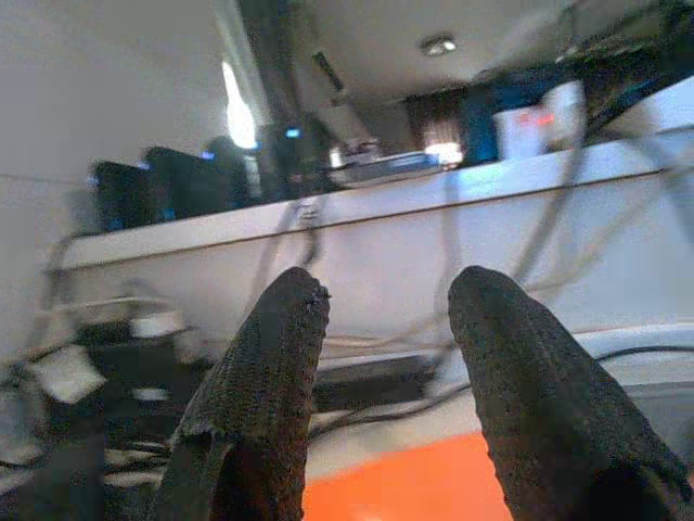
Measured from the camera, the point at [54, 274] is 23.1 inches away.
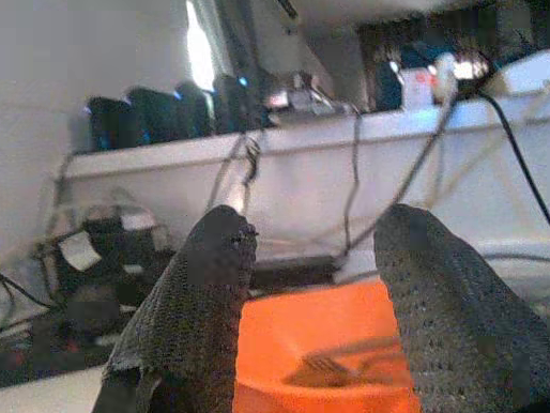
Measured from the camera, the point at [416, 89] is 25.5 inches away.
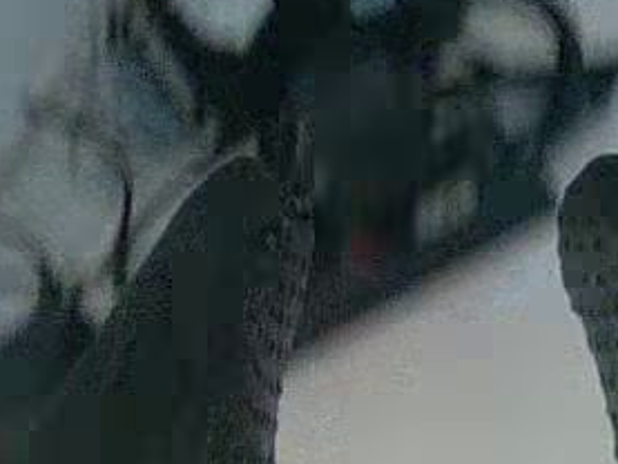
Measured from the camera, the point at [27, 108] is 21.7 inches away.
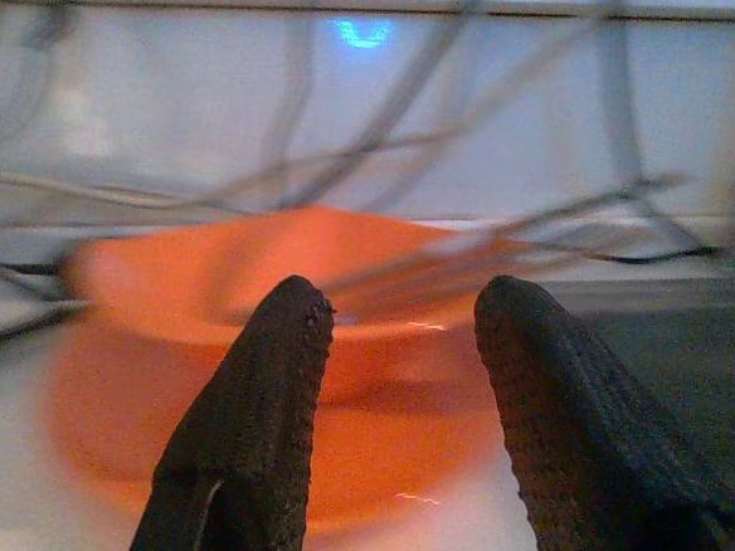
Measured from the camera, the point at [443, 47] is 14.5 inches away.
